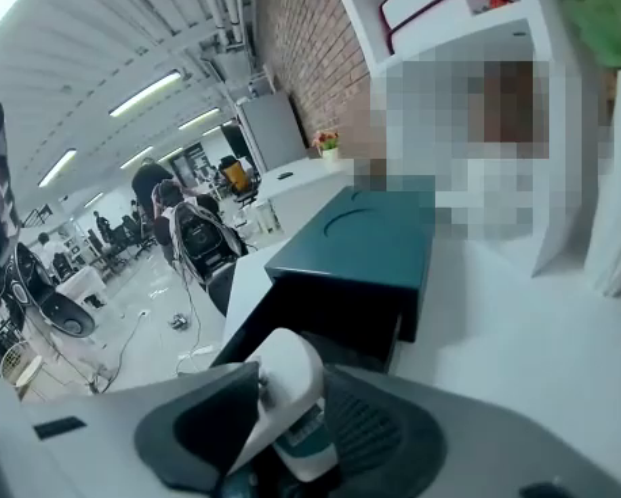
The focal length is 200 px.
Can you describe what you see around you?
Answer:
I'm looking through a wide-angle lens at a white tabletop, with my gripper reaching toward an open drawer unit. Beyond it is a large room with people, chairs, desks and cables on the floor. There is a brick wall and long ceiling lights above.
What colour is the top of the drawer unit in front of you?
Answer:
It is dark teal.
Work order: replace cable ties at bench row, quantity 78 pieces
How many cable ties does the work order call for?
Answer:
78 pieces
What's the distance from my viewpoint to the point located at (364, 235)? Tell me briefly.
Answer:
Maybe 8.2 in.
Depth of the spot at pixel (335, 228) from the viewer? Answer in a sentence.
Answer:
It's about 9.4 in away.
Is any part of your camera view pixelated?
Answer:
Yes, a patch toward the upper right is heavily pixelated.
